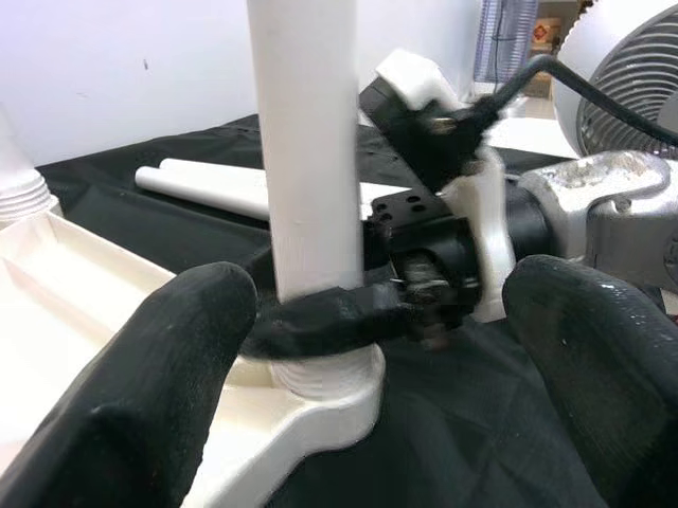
Q: Depth comparison between the point at (90,278) and the point at (451,249): which is farther?
(a) the point at (451,249)
(b) the point at (90,278)
A: (b)
Q: I'm trying to figure out how much farther back the point at (658,217) is than the point at (183,464). Any idea?
(a) 22.6 centimetres
(b) 10.6 centimetres
A: (b)
Q: What is the depth value of the point at (491,401)?
(a) 88.4 centimetres
(b) 22.3 centimetres
(c) 44.4 centimetres
A: (b)
Q: At what distance from the camera does the point at (320,96) appear?
(a) 137.9 centimetres
(b) 29.4 centimetres
(c) 63.6 centimetres
(d) 13.5 centimetres
A: (d)
Q: Under 10 centimetres from the camera, the point at (279,400)?
(a) Yes
(b) No
A: (b)
